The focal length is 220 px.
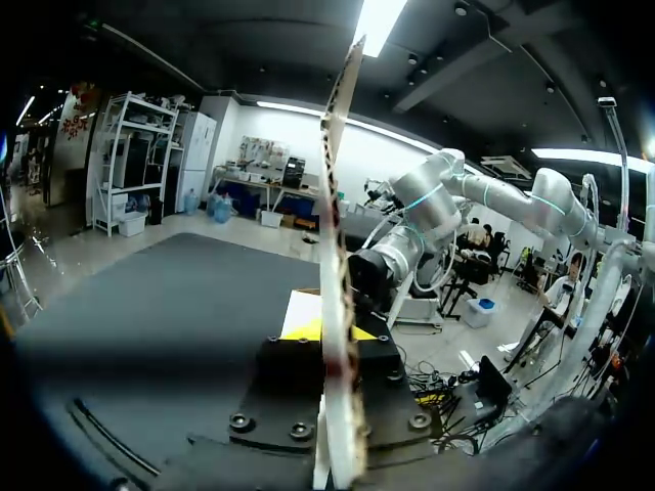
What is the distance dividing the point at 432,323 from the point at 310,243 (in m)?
1.54

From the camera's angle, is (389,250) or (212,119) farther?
(212,119)

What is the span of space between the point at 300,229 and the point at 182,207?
2364 millimetres

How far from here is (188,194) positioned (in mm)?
3301

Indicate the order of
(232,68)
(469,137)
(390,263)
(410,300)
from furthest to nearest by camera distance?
1. (469,137)
2. (232,68)
3. (410,300)
4. (390,263)

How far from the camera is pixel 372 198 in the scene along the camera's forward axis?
7.107ft

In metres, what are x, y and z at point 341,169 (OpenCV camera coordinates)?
(0.270, -1.610, 4.732)

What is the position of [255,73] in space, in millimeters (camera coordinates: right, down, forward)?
(-1643, -3706, 3527)

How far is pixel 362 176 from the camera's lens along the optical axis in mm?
4796

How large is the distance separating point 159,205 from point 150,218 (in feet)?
0.80

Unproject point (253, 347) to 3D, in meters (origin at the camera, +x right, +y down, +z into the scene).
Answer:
(-0.119, 0.168, 0.294)

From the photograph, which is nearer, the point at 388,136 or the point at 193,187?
the point at 193,187

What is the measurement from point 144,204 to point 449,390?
3916 mm

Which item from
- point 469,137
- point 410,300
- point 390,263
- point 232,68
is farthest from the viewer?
point 469,137

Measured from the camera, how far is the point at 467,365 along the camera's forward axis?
4.251ft

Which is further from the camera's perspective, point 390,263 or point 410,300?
point 410,300

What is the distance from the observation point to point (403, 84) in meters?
3.10

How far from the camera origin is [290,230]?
13.267 ft

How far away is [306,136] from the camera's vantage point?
14.946 ft

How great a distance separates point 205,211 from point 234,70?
3190 millimetres

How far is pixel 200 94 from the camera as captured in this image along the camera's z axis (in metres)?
3.58

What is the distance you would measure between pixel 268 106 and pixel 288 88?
698 millimetres

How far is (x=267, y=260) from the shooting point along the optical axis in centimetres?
63.8
